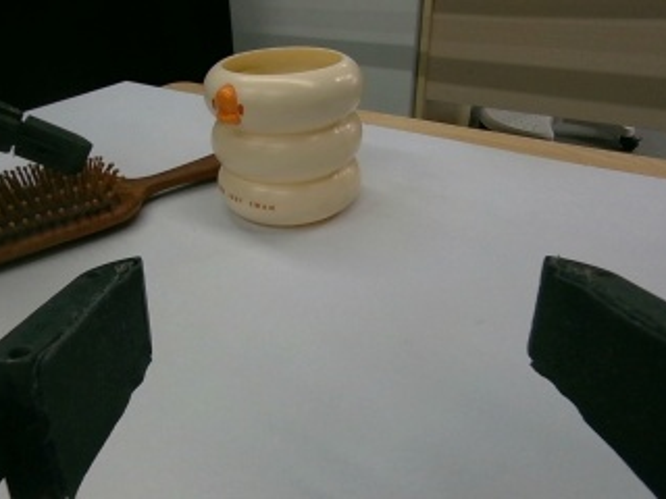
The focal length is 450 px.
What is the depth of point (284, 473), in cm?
16.6
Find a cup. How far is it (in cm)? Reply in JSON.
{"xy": [284, 134], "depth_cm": 26.9}
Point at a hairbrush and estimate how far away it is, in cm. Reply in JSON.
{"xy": [38, 213], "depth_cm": 29.1}
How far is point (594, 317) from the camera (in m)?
0.077
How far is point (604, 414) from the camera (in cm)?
7.7
